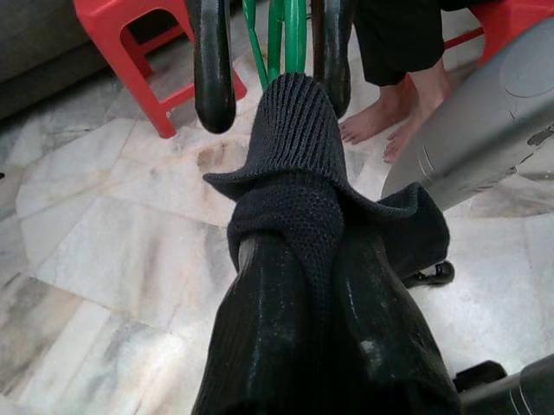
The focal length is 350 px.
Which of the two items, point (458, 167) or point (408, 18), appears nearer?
point (458, 167)

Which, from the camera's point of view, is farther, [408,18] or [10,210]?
[10,210]

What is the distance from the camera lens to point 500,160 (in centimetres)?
30.4

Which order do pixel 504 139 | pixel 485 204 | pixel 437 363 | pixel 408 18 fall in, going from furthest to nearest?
pixel 485 204, pixel 408 18, pixel 504 139, pixel 437 363

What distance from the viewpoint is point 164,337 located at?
896 mm

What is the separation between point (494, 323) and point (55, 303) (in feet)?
3.74

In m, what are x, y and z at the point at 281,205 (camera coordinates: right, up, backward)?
(0.000, 0.000, -0.073)

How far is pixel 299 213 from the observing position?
71 millimetres

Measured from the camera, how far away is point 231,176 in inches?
3.82

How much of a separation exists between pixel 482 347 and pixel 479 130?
605 millimetres

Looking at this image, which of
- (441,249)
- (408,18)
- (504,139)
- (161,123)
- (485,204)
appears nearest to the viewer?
(441,249)

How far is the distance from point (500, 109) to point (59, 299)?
1160 mm

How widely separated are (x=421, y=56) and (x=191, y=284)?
75.6 cm

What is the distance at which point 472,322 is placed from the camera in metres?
0.74

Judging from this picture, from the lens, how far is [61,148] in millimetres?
1267

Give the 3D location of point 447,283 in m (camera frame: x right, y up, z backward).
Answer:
(0.373, -0.172, -0.779)

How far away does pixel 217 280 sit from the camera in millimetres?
921

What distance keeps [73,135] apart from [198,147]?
530 millimetres

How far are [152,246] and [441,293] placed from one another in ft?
2.51

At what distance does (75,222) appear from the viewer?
111.7 centimetres

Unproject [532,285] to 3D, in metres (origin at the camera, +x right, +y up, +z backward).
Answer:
(0.537, -0.170, -0.740)

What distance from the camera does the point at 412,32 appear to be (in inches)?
25.13

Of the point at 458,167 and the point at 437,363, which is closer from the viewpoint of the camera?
the point at 437,363
